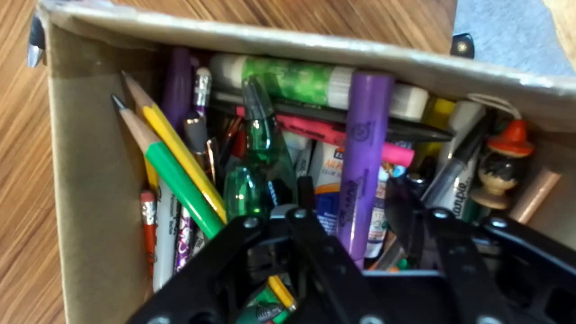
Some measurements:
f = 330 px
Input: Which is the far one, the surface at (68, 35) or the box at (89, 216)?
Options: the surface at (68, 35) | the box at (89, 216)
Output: the box at (89, 216)
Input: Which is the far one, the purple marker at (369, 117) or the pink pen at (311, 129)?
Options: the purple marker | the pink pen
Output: the pink pen
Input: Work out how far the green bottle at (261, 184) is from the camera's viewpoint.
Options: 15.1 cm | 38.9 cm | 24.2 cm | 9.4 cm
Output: 15.1 cm
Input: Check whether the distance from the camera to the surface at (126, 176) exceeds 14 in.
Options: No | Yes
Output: No
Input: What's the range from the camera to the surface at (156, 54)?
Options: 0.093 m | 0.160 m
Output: 0.160 m
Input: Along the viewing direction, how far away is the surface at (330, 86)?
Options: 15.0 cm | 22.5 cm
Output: 15.0 cm
